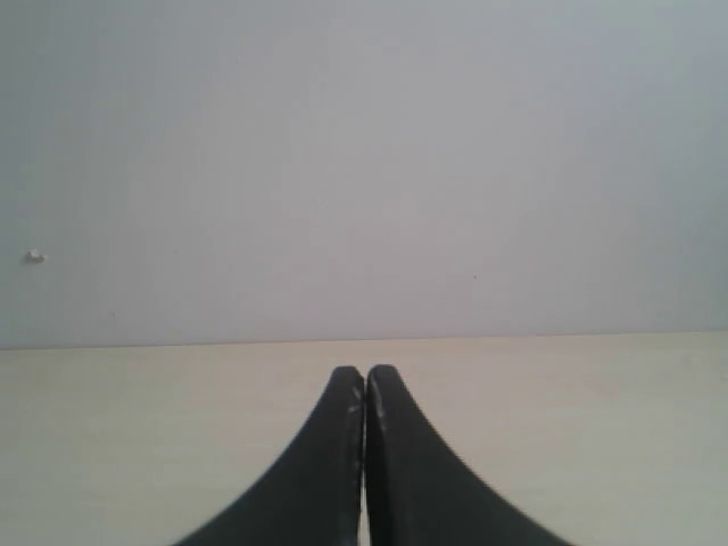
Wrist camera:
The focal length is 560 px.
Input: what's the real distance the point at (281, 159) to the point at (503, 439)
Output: 0.368 m
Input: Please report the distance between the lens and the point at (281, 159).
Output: 0.627 m
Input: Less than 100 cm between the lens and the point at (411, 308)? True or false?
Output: True
